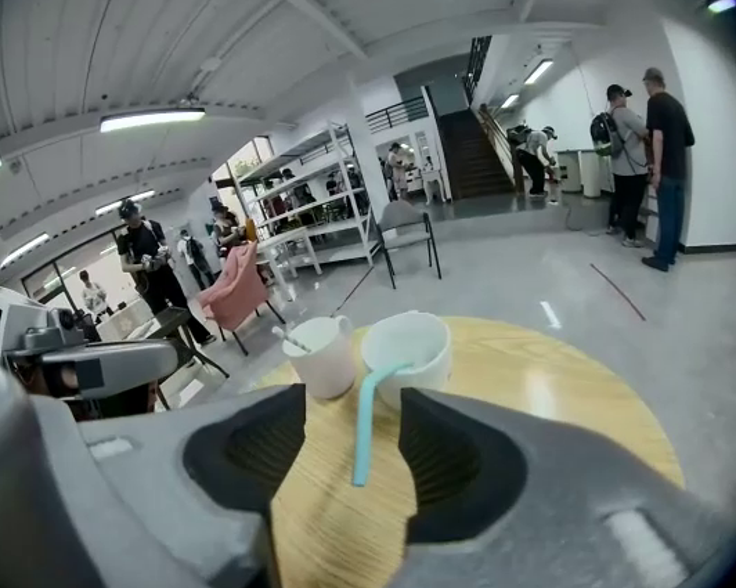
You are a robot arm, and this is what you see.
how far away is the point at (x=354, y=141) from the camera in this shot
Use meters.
Roughly 2.527 m.
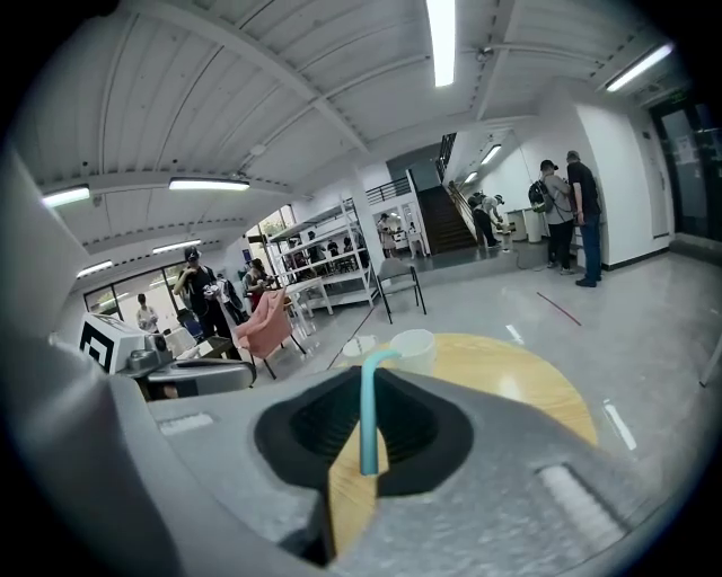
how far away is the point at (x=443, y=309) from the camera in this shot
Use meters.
Roughly 2.163 m.
